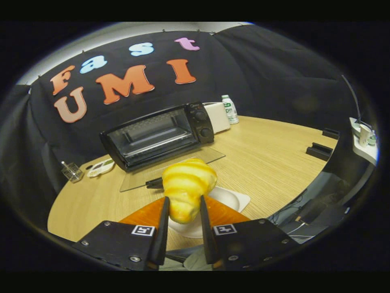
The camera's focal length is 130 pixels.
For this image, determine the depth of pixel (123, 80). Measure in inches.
27.8 inches

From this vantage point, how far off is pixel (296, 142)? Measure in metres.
0.343 metres

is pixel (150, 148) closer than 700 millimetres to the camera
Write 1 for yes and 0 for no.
1

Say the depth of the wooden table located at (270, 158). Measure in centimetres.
31.5 centimetres

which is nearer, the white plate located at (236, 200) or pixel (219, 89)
the white plate located at (236, 200)

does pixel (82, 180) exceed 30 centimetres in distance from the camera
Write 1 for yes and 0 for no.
1

